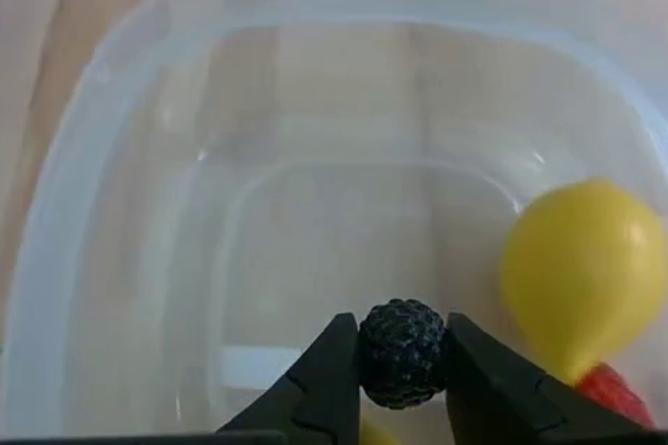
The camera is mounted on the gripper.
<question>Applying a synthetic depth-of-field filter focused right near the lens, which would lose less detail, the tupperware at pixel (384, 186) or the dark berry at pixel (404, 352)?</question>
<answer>the dark berry</answer>
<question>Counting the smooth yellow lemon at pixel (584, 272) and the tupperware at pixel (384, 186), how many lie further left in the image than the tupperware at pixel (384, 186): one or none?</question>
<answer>none</answer>
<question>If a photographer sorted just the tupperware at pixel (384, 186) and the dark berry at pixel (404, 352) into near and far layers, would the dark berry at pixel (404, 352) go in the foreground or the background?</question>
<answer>the foreground</answer>
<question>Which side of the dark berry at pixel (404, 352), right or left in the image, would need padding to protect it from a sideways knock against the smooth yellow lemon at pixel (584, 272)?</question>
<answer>right</answer>
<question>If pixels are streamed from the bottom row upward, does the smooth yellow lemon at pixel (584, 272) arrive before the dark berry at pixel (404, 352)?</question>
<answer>no</answer>
